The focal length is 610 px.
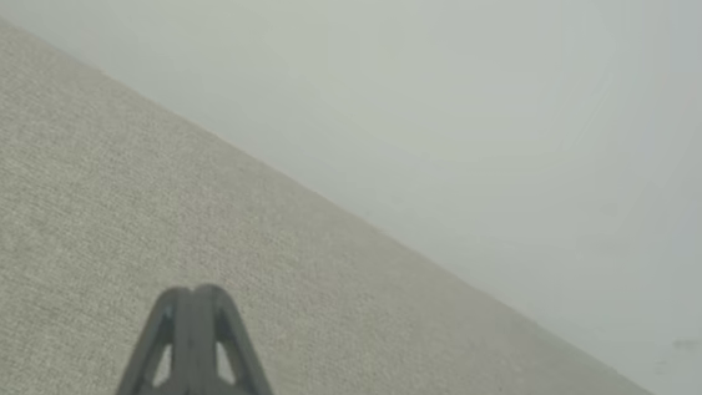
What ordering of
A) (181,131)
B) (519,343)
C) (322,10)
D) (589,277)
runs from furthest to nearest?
1. (589,277)
2. (322,10)
3. (519,343)
4. (181,131)

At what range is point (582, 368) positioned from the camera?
564mm

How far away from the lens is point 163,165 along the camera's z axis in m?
0.372

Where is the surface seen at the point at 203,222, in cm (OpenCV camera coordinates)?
(-8.4, 1.4, 34.7)

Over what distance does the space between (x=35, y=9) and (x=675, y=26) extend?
616 millimetres

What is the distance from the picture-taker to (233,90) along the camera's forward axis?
2.071 feet

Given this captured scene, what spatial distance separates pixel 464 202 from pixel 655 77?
217 millimetres

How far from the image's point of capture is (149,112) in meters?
0.426

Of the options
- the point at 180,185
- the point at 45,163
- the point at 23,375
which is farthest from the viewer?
the point at 180,185

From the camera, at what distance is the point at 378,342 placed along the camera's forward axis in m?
0.367

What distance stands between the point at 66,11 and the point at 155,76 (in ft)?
0.343

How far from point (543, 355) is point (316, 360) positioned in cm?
27.3

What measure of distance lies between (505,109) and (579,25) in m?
0.098

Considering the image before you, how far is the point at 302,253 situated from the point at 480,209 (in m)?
0.390

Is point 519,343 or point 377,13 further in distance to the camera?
point 377,13

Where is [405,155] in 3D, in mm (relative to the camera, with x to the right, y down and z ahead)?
(57, -45, 696)

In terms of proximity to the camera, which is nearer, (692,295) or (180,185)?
(180,185)

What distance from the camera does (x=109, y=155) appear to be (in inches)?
13.38

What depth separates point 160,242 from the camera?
303mm

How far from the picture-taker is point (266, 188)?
444 millimetres

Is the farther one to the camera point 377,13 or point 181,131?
point 377,13

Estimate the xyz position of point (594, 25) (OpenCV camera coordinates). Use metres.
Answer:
(0.227, -0.162, 0.658)

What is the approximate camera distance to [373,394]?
1.057ft
